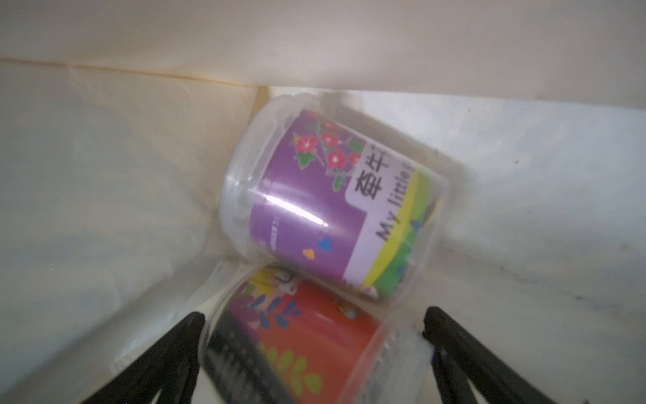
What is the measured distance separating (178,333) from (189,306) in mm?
81

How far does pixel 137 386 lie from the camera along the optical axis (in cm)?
6.2

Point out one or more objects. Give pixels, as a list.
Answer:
- purple seed jar (325, 205)
- red seed jar (308, 353)

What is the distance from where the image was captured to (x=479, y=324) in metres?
0.115

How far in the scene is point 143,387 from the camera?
0.063m

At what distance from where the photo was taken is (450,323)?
82mm

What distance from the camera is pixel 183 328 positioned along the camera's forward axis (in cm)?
8.3

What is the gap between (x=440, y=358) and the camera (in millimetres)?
86

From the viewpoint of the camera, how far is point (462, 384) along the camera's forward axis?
0.261ft

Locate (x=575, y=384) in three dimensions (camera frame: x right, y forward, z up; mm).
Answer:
(113, 99, -76)

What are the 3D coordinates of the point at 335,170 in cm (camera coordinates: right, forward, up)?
(0.8, 9.0, 1.0)

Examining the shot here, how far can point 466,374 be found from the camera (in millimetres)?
71
